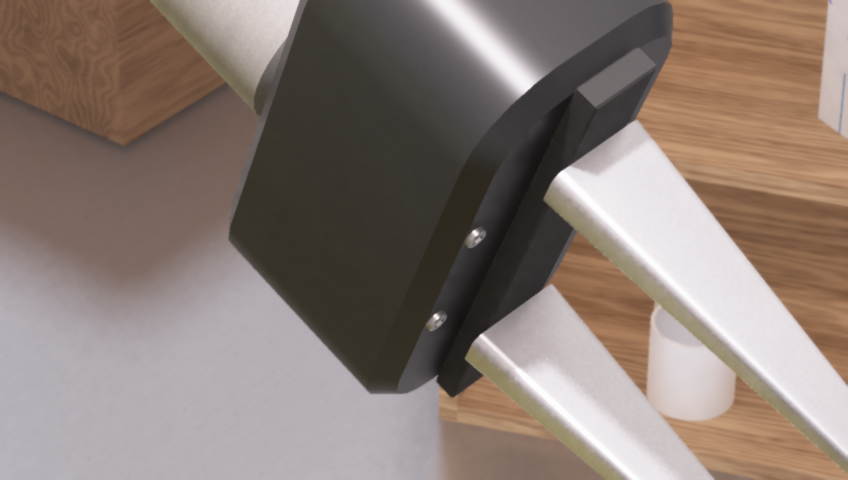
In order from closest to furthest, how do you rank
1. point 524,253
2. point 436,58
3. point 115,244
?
point 436,58
point 524,253
point 115,244

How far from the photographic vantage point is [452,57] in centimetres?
59.5

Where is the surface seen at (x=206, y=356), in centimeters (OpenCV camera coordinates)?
(-18.9, 10.1, 268.8)

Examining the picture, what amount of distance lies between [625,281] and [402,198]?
2088mm

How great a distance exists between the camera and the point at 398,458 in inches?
101.21

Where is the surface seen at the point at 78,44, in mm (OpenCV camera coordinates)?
(-328, -186, 2934)

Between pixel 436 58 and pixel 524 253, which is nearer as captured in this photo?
pixel 436 58

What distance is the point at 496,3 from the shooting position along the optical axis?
1.962 feet

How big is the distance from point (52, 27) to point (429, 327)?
7.664 feet

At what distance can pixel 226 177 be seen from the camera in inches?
115.10

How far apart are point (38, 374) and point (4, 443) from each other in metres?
0.10

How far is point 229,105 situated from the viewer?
303.1cm

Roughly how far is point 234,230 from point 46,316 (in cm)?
207.8

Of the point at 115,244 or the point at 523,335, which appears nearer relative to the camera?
the point at 523,335

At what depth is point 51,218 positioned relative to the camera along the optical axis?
2.86 meters

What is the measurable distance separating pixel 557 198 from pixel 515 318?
0.202ft

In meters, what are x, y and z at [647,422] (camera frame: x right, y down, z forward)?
(0.048, 0.039, 0.662)

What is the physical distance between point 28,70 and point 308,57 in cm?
241.2

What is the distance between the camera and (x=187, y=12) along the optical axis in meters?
0.66

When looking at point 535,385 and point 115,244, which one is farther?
point 115,244

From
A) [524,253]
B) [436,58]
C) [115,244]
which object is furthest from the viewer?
[115,244]

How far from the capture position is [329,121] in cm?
62.7

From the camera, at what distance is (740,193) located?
8.579 feet
